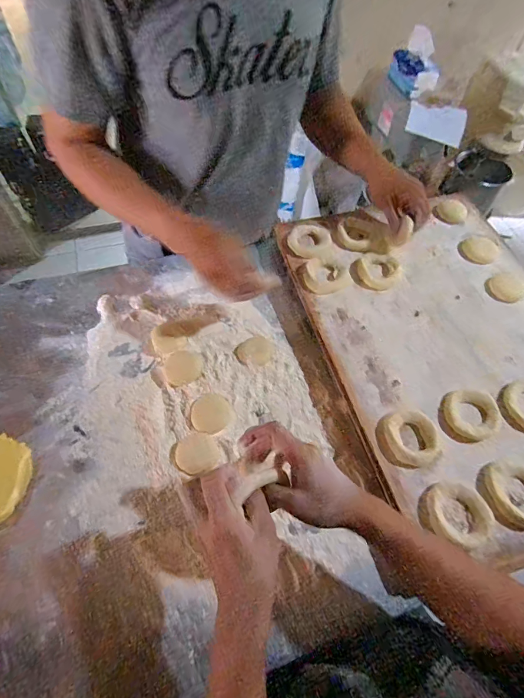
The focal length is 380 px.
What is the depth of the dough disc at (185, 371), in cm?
57.7
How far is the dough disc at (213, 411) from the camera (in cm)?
55.1
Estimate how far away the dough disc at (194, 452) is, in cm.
52.4
